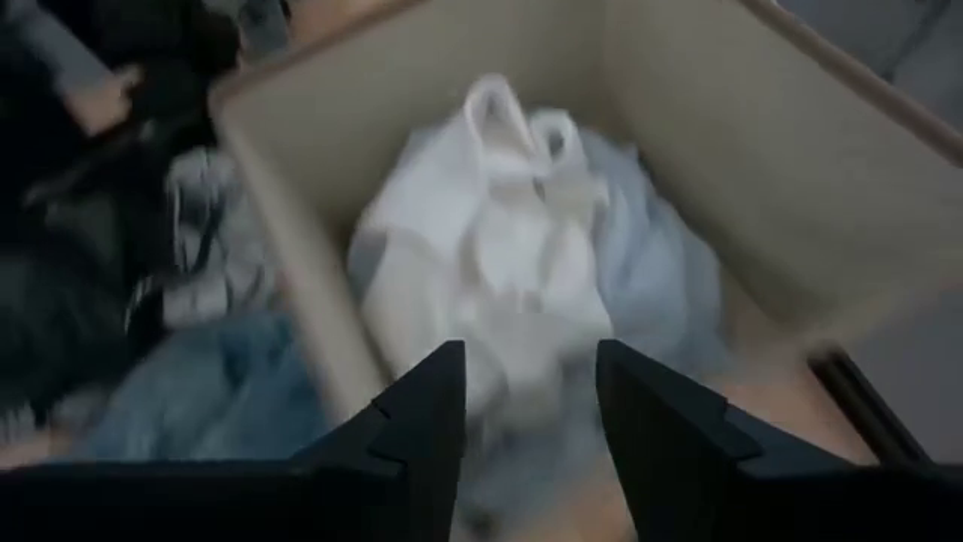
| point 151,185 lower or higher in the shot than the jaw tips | higher |
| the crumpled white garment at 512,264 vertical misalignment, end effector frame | down 3.7 centimeters |
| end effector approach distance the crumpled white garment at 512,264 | 16.7 centimeters |
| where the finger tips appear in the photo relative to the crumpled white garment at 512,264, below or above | below |
